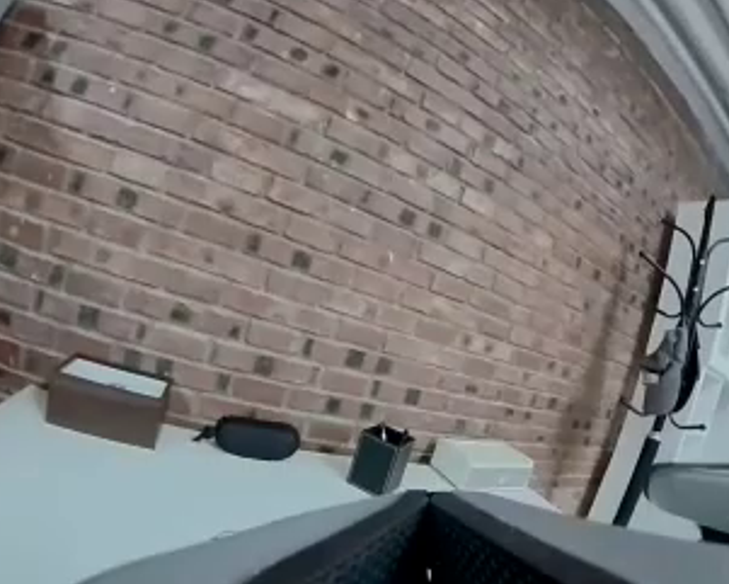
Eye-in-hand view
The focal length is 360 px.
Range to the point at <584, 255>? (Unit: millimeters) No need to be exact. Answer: 1083 millimeters
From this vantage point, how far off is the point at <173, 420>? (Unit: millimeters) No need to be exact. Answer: 706 millimeters
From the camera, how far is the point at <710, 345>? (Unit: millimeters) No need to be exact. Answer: 941 millimeters
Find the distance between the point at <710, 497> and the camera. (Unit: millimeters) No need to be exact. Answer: 116 millimeters
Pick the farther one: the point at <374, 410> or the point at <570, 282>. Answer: the point at <570, 282>
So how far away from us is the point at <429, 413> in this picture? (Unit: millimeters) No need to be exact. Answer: 917 millimeters
